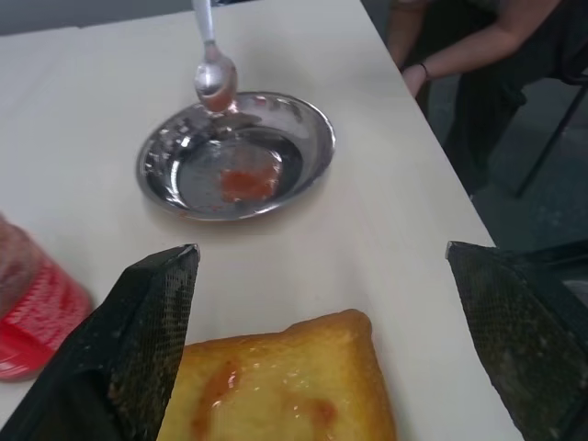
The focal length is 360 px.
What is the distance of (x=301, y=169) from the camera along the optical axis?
0.851 ft

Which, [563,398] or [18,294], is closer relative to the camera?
[563,398]

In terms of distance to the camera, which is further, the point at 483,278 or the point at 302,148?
the point at 302,148

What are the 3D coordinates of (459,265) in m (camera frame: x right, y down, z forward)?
(0.043, 0.010, 0.095)

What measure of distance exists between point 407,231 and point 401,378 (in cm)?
8.8

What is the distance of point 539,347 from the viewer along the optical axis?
0.07m

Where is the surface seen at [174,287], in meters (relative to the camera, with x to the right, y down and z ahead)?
(-0.027, 0.014, 0.081)

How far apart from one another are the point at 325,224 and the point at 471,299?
5.79 inches

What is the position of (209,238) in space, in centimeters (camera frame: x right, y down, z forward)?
(-5.5, 0.9, 23.7)

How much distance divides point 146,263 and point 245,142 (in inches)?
8.69

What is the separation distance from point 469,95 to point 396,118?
2.274 ft

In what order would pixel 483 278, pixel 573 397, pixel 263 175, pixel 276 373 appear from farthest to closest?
1. pixel 263 175
2. pixel 276 373
3. pixel 483 278
4. pixel 573 397

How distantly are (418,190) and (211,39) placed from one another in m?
0.17

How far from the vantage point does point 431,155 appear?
0.864 ft

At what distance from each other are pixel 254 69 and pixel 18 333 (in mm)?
315

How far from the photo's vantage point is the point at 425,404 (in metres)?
0.16

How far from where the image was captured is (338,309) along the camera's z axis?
194 mm

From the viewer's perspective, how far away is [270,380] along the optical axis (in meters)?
0.15

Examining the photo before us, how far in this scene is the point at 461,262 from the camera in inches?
3.71

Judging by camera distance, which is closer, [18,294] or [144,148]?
[18,294]

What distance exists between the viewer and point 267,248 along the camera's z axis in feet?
0.74

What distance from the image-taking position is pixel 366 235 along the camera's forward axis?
0.22 metres

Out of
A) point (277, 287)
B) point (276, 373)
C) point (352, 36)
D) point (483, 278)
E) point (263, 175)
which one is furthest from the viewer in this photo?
point (352, 36)
